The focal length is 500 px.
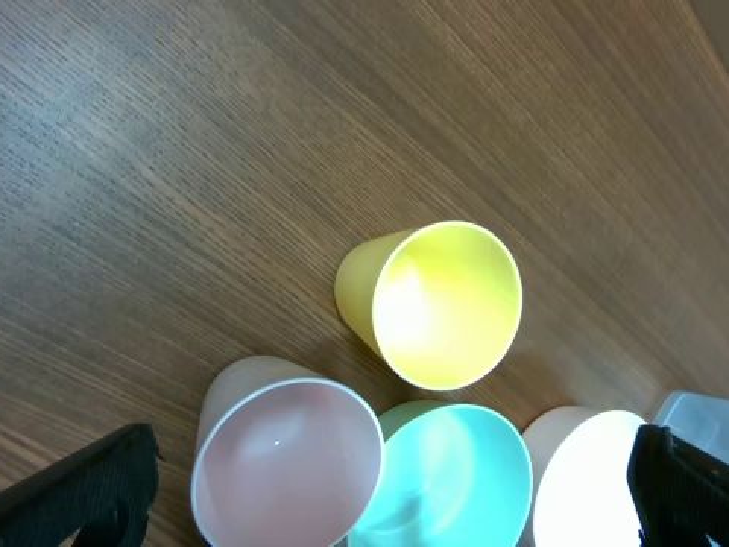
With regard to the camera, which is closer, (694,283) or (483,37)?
(483,37)

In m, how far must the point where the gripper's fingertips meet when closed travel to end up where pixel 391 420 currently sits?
0.191

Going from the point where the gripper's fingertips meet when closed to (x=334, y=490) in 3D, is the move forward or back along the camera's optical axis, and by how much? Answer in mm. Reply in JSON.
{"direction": "forward", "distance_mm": 128}

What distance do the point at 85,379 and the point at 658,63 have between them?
0.436 meters

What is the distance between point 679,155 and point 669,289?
4.30 inches

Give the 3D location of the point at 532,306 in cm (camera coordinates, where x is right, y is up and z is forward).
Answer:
(11.8, -2.3, 33.8)

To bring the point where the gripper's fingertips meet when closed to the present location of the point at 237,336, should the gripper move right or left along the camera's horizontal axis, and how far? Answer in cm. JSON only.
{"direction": "left", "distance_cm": 7.2}

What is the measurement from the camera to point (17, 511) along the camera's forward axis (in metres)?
0.065

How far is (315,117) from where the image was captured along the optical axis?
0.272m

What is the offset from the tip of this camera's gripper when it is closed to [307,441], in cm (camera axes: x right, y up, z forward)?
(-3.5, -5.4, 16.6)

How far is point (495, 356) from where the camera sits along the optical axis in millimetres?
231

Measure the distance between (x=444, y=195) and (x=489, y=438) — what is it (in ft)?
0.503

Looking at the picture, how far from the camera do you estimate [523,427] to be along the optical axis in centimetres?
34.5

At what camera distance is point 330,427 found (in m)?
0.245

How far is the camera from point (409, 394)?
0.306m

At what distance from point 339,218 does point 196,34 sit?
115mm

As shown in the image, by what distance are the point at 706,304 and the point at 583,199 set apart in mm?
173

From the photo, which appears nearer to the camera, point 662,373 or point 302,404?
point 302,404

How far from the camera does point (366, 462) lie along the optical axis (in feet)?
0.704

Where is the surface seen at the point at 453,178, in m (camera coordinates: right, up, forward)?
(0.056, 0.059, 0.307)

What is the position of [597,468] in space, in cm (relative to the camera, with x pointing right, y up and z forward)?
(15.7, -13.1, 31.9)

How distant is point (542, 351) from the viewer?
0.345 m

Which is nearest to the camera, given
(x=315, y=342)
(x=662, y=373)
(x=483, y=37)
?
(x=315, y=342)

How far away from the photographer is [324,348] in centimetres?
28.5

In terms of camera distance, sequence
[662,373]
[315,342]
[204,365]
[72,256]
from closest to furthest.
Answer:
1. [72,256]
2. [204,365]
3. [315,342]
4. [662,373]

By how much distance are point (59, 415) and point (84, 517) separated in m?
0.193

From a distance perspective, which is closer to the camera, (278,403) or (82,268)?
(82,268)
